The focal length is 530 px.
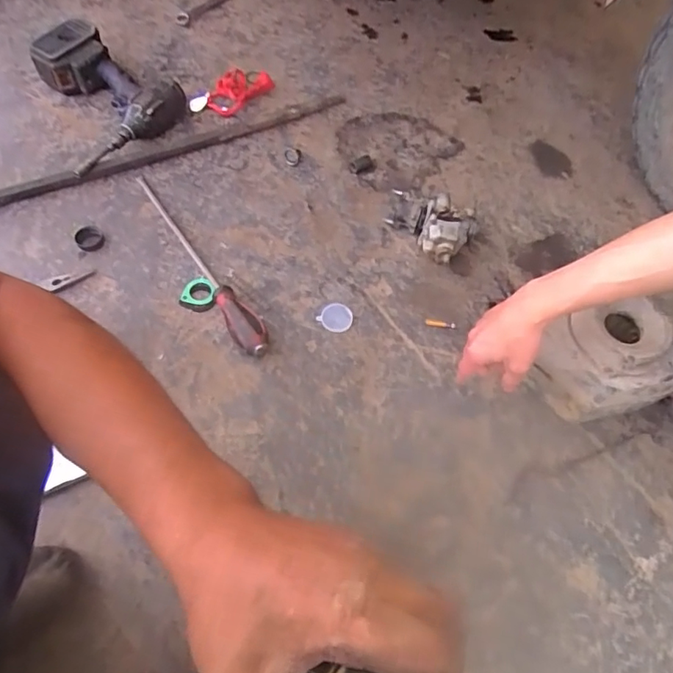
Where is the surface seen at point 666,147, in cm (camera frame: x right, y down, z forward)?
(54.3, -31.1, 86.7)

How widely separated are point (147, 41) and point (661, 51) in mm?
937

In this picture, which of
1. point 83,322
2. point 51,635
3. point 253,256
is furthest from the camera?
point 253,256

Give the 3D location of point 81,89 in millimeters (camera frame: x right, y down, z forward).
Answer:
(-462, -447, 950)

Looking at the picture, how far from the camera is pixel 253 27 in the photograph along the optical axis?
1080 mm

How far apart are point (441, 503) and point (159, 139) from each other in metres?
0.750

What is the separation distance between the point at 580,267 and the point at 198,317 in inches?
19.68

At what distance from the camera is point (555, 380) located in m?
0.679

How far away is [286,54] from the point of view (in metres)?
1.052

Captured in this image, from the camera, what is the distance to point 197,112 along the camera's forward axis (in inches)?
38.30

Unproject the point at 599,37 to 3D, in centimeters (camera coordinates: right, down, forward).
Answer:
(57.7, -65.4, 115.3)

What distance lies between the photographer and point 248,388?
71.8 centimetres

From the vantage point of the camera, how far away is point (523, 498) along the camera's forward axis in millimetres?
678

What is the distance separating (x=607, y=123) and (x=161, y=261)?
874 millimetres

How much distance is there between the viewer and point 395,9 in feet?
3.916

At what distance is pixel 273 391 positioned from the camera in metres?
0.719

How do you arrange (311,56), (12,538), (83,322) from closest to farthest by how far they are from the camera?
(12,538) < (83,322) < (311,56)

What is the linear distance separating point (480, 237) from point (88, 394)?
702 mm

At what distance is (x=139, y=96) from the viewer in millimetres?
886

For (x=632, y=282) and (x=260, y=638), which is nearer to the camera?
(x=260, y=638)

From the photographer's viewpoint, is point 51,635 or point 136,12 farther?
point 136,12

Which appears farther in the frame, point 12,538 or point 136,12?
point 136,12

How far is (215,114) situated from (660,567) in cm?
97.5
